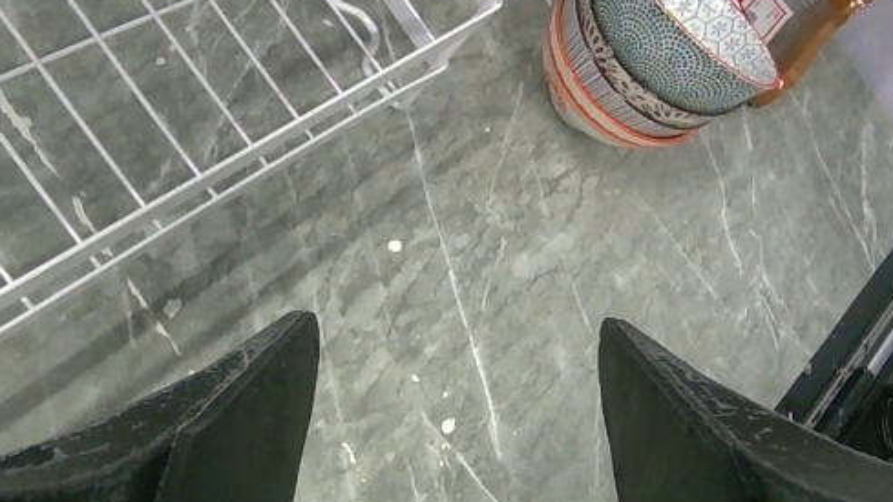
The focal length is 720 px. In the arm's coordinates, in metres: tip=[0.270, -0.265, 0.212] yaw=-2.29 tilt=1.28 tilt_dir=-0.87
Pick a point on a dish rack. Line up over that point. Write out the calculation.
Dish rack: at (114, 234)
Going straight down, the gripper lands at: (269, 430)
Error right in the image ≈ -0.074 m
Error up in the image ≈ 0.043 m
Image right, in the arm's axes = (cos(yaw), sin(yaw)) = (cos(-2.29), sin(-2.29)) = (-0.659, -0.752)
Image up, in the arm's axes = (-sin(yaw), cos(yaw)) = (0.752, -0.659)
Move = error right × image right + error up × image up = -0.074 × (-0.659, -0.752) + 0.043 × (0.752, -0.659) = (0.081, 0.027) m
Target = tip + move = (0.270, -0.265) + (0.081, 0.027) = (0.351, -0.238) m
Length of the move = √(0.081² + 0.027²) = 0.085 m
Lined up before the move (within 0.02 m)? 0.085 ≥ 0.02, so no
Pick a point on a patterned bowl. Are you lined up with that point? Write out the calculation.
Patterned bowl: at (678, 30)
Going straight down, the gripper lands at: (269, 430)
Error right in the image ≈ 0.140 m
Error up in the image ≈ 0.174 m
Image right, in the arm's axes = (cos(yaw), sin(yaw)) = (cos(-2.29), sin(-2.29)) = (-0.659, -0.752)
Image up, in the arm's axes = (-sin(yaw), cos(yaw)) = (0.752, -0.659)
Move = error right × image right + error up × image up = 0.140 × (-0.659, -0.752) + 0.174 × (0.752, -0.659) = (0.039, -0.220) m
Target = tip + move = (0.270, -0.265) + (0.039, -0.220) = (0.309, -0.485) m
Length of the move = √(0.039² + (-0.220)²) = 0.223 m
Lined up (within 0.02 m)? 0.223 ≥ 0.02, so no
